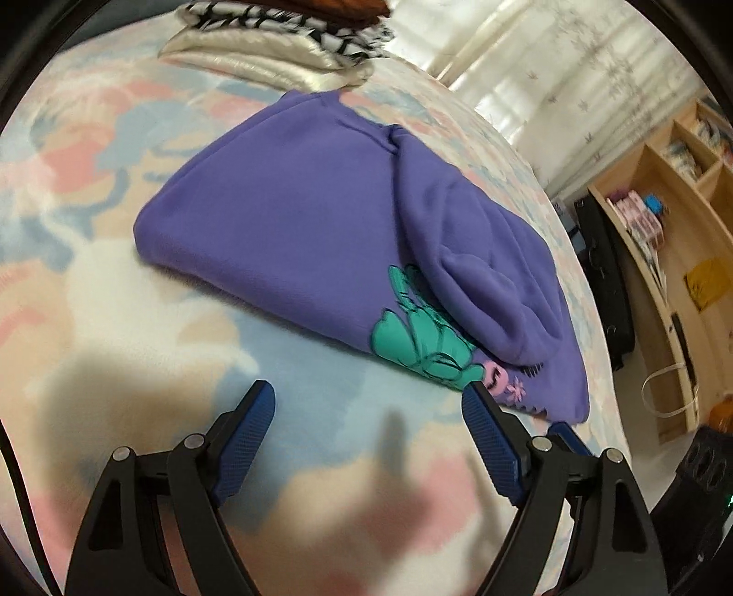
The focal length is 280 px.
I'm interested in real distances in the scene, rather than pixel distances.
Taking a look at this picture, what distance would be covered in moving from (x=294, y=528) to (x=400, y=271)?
16.4 centimetres

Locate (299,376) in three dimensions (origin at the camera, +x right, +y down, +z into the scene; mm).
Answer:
(-33, 33, 134)

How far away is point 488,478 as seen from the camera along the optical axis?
159mm

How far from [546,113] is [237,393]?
157.8 cm

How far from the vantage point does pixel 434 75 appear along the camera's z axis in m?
0.953

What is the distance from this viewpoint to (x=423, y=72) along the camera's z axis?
0.896 metres

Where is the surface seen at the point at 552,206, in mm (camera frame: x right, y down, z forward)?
(710, -393, 857)

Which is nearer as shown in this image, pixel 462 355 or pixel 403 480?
pixel 403 480

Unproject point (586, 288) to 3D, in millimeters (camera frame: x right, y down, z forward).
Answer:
(652, -64, 648)

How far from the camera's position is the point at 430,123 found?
1.623 feet

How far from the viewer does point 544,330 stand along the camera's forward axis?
225 millimetres

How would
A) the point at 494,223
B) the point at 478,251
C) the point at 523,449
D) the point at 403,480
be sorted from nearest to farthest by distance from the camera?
the point at 523,449 < the point at 403,480 < the point at 478,251 < the point at 494,223

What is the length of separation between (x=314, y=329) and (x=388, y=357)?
43 mm

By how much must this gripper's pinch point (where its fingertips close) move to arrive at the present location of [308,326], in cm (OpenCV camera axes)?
(-2.9, -2.6, 1.0)

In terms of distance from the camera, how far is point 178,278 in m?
0.120

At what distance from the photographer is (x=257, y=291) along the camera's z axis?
12.7cm

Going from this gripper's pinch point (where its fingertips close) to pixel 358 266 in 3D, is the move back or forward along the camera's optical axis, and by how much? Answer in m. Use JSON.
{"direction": "forward", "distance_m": 0.038}

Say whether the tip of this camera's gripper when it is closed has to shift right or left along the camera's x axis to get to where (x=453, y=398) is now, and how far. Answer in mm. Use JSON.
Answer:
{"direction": "right", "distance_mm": 60}

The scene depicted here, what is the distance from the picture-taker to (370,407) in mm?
145

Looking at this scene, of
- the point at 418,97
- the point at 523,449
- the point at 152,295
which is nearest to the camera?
the point at 523,449

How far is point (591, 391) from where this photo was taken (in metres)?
0.380

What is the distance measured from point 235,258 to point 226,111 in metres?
0.203

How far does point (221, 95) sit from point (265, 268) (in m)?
0.252

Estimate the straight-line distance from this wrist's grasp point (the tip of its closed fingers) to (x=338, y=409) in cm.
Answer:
2.1

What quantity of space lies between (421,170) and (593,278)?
3.769ft

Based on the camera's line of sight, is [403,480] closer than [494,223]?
Yes
